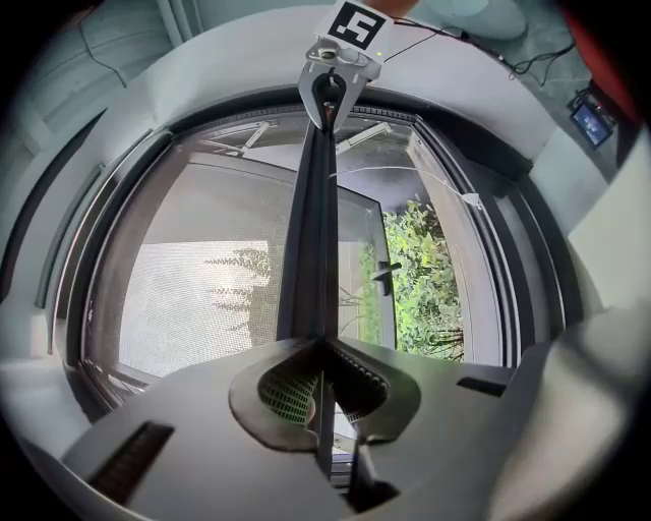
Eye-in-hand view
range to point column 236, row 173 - 45 cm
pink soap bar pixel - can't see any pink soap bar
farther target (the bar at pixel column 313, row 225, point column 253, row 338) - point column 253, row 338
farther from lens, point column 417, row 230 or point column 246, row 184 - point column 417, row 230
